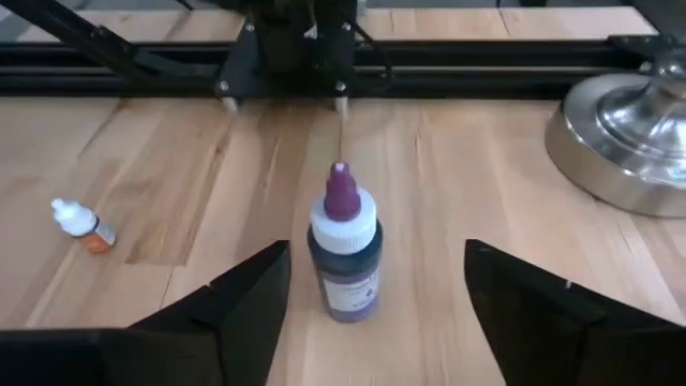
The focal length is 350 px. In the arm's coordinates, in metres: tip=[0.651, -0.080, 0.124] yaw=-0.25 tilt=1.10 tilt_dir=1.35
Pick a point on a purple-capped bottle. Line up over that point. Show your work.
Purple-capped bottle: at (344, 232)
Going straight down, the gripper lands at: (375, 367)
Offset right in the image ≈ -0.012 m
Offset up in the image ≈ 0.024 m
Image right, in the arm's axes = (cos(yaw), sin(yaw)) = (cos(-0.25), sin(-0.25)) = (0.969, -0.247)
Image up, in the arm's axes = (-sin(yaw), cos(yaw)) = (0.247, 0.969)
Move = offset right × image right + offset up × image up = -0.012 × (0.969, -0.247) + 0.024 × (0.247, 0.969) = (-0.006, 0.026) m
Goal = tip + move = (0.651, -0.080) + (-0.006, 0.026) = (0.645, -0.054) m
Distance to move = √((-0.006)² + 0.026²) = 0.027 m
Lined up before moving (within 0.02 m)? 0.027 ≥ 0.02, so no
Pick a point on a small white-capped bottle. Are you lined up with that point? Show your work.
Small white-capped bottle: at (79, 223)
Going straight down, the gripper lands at: (375, 367)
Offset right in the image ≈ -0.185 m
Offset up in the image ≈ 0.074 m
Image right, in the arm's axes = (cos(yaw), sin(yaw)) = (cos(-0.25), sin(-0.25)) = (0.969, -0.247)
Image up, in the arm's axes = (-sin(yaw), cos(yaw)) = (0.247, 0.969)
Move = offset right × image right + offset up × image up = -0.185 × (0.969, -0.247) + 0.074 × (0.247, 0.969) = (-0.161, 0.117) m
Goal = tip + move = (0.651, -0.080) + (-0.161, 0.117) = (0.490, 0.037) m
Distance to move = √((-0.161)² + 0.117²) = 0.199 m
Lined up (within 0.02 m)? 0.199 ≥ 0.02, so no
